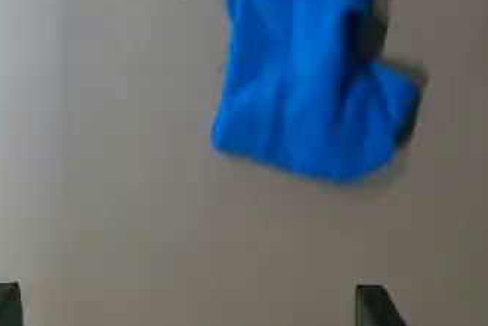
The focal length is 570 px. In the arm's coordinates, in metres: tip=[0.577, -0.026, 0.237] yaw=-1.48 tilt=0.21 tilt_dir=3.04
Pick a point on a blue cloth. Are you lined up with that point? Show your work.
Blue cloth: at (308, 108)
Spot straight below the gripper: (224, 66)
Gap right in the picture ~ 0.052 m
Gap up in the picture ~ -0.023 m
Picture right, in the arm's axes = (cos(yaw), sin(yaw)) = (cos(-1.48), sin(-1.48)) = (0.091, -0.996)
Picture up, in the arm's axes = (-sin(yaw), cos(yaw)) = (0.996, 0.091)
Move = gap right * picture right + gap up * picture up = 0.052 * (0.091, -0.996) + (-0.023) * (0.996, 0.091) = (-0.018, -0.054) m
New position = tip + move = (0.577, -0.026) + (-0.018, -0.054) = (0.559, -0.080) m
Length of the move = sqrt((-0.018)**2 + (-0.054)**2) = 0.057 m
Lined up (within 0.02 m)? 0.057 >= 0.02, so no
